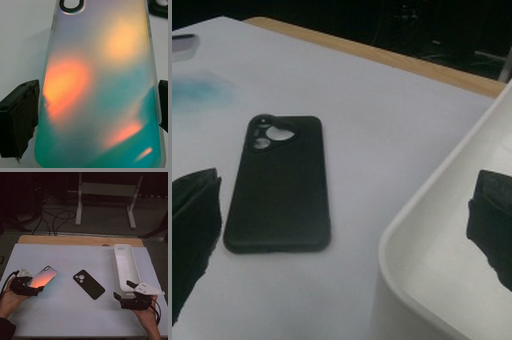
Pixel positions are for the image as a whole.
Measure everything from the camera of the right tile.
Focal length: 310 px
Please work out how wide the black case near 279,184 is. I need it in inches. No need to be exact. 3 in.
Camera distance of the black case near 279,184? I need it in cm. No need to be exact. 26 cm.
